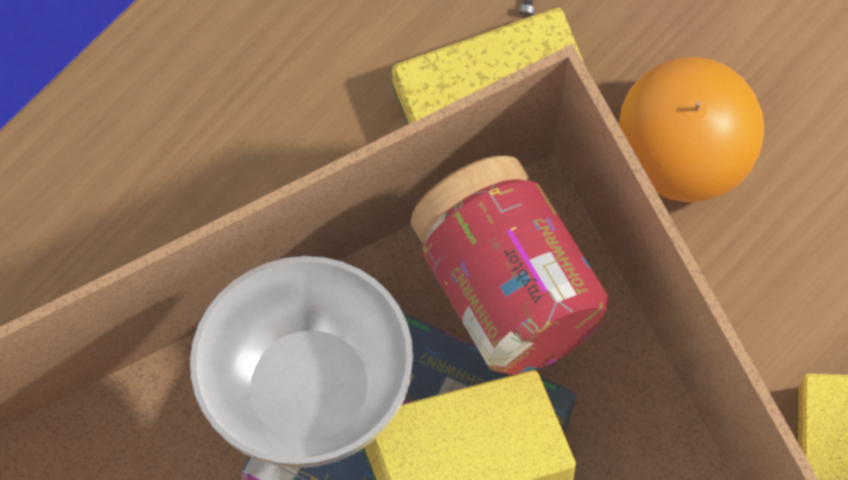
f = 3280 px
What's the camera's distance to pixel <529, 380>? (in feet) Format: JSON
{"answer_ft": 5.5}
What's the camera's distance to the bowl at <301, 361>? (in feet) Format: JSON
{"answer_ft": 5.5}
What's the camera's distance to the jar at <508, 265>? (in feet) Format: JSON
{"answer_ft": 5.4}
